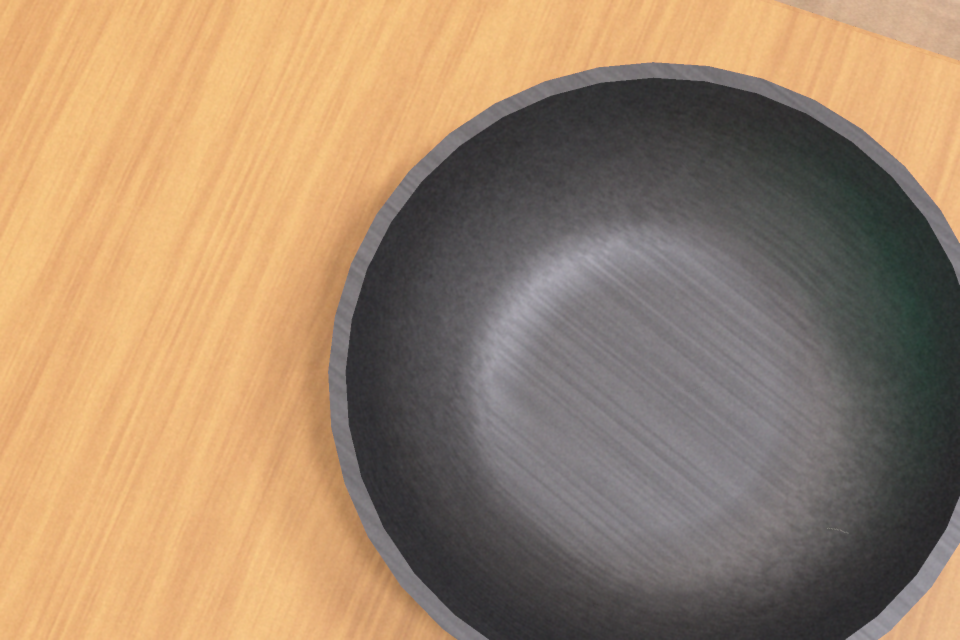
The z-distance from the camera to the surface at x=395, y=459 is 289 mm.
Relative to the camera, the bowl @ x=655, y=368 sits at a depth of 307 mm.
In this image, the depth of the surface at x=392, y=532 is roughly 276 mm.
